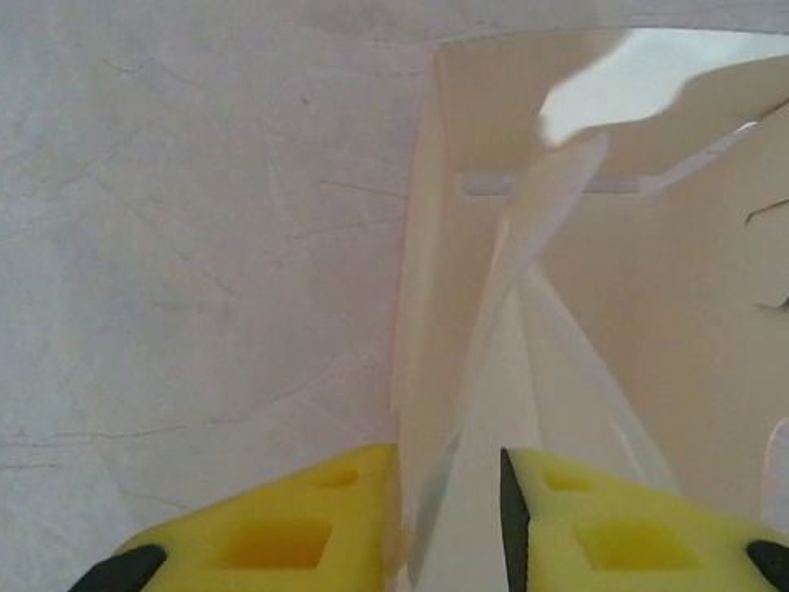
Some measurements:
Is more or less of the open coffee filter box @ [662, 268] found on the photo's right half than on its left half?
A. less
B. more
B
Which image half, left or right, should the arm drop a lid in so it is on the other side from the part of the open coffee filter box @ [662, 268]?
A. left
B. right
A
